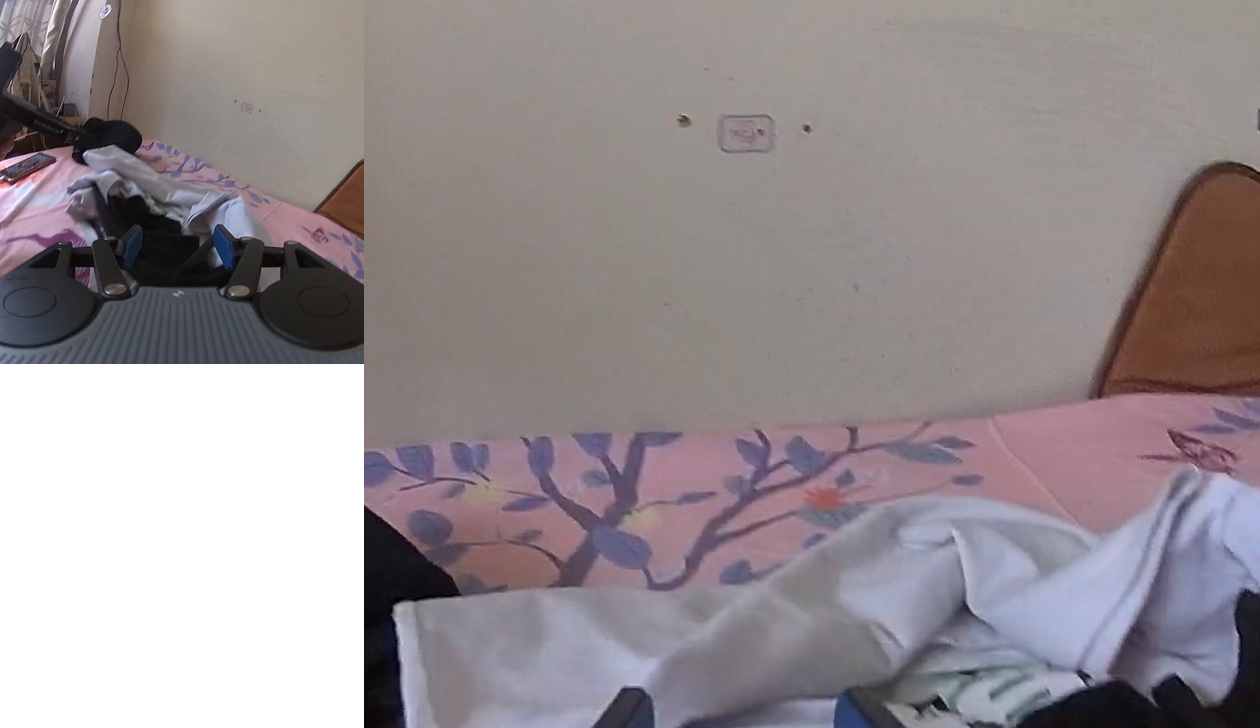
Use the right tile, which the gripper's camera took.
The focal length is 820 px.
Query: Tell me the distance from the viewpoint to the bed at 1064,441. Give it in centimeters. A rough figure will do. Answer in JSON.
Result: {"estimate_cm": 54}
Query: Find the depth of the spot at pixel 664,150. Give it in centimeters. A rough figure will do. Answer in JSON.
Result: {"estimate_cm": 50}
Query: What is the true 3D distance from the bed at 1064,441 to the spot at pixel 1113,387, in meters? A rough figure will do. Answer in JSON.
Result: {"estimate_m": 0.09}
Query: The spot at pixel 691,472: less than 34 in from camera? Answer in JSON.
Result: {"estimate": true}
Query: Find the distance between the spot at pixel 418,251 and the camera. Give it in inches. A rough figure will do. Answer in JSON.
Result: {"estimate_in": 19}
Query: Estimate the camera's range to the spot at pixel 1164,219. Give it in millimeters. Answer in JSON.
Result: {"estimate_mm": 581}
